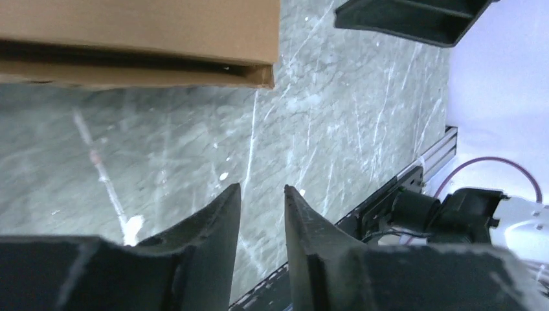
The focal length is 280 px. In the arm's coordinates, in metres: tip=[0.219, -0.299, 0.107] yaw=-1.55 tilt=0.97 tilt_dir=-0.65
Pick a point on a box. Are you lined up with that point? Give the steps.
Box: pixel (98, 43)
Going straight down, the gripper lands at: (184, 162)
Error right in the picture ≈ -0.065 m
Error up in the picture ≈ 0.070 m
Picture right, in the arm's axes = (cos(yaw), sin(yaw)) = (cos(-1.55), sin(-1.55)) = (0.021, -1.000)
Picture up, in the arm's axes = (-sin(yaw), cos(yaw)) = (1.000, 0.021)
Move = error right · picture right + error up · picture up = -0.065 · (0.021, -1.000) + 0.070 · (1.000, 0.021) = (0.069, 0.066) m
Target = tip + move = (0.219, -0.299) + (0.069, 0.066) = (0.288, -0.233) m
Length of the move = √(0.069² + 0.066²) = 0.095 m
Lined up (within 0.02 m)? 0.095 ≥ 0.02, so no
